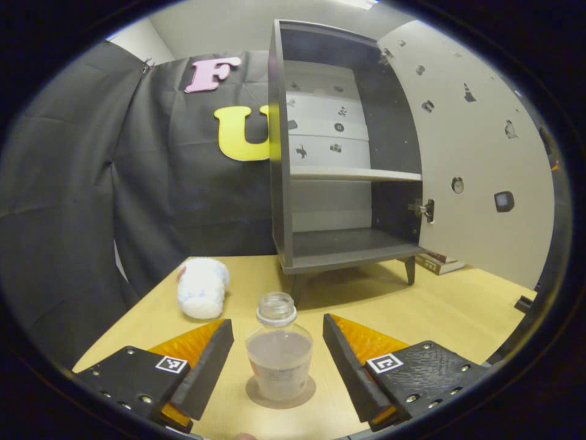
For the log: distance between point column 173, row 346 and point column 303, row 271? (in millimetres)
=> ~333 millimetres
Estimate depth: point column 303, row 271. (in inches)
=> ~15.7 inches
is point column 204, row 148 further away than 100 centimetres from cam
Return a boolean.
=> false
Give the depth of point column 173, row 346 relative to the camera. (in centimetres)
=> ~8.2 centimetres
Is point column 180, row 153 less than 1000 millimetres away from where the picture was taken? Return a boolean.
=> true
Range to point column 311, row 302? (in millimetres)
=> ~482 millimetres
